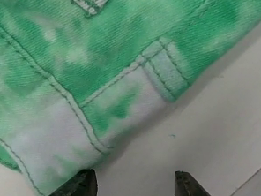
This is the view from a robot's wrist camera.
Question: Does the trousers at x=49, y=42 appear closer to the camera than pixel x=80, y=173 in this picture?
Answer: yes

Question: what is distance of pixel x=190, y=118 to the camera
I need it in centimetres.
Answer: 14.1 centimetres

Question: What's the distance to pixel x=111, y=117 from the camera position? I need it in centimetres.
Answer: 11.7 centimetres

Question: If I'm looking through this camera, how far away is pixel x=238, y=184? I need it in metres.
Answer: 0.153 metres

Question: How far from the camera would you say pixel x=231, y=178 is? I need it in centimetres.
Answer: 15.2 centimetres

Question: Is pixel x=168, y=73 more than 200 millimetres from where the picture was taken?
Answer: no

